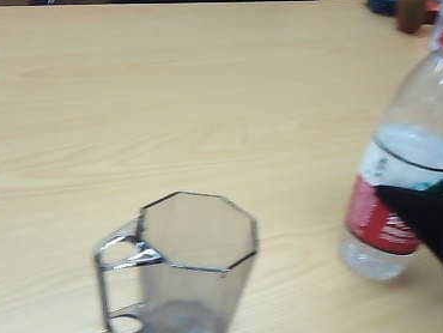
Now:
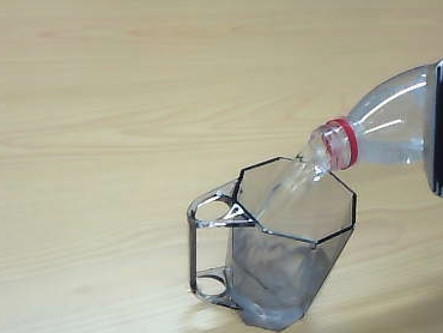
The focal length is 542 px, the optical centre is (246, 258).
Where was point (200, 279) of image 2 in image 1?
[114, 319]
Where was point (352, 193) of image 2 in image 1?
[251, 220]
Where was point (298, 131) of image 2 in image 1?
[202, 164]
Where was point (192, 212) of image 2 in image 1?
[96, 256]
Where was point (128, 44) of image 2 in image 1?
[24, 85]
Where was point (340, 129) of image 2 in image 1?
moved
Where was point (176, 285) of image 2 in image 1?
[87, 328]
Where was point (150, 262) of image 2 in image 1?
[58, 306]
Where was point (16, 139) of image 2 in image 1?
out of view
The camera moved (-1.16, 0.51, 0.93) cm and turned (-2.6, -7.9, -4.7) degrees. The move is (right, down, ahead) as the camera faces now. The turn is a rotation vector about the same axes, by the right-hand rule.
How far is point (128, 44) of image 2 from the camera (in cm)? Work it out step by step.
Same point in image 1: (24, 85)
Lens distortion: small
Without the rotation = (24, 85) rotated by (2.6, 7.9, 4.7) degrees = (119, 51)
Parallax in x = 119 - 128 = -9 px, too small to triangulate
Depth by eye ≈ 65.5 cm
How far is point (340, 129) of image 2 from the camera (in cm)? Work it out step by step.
Same point in image 1: it moved, so can't triangulate
Depth by eye ≈ 34.7 cm
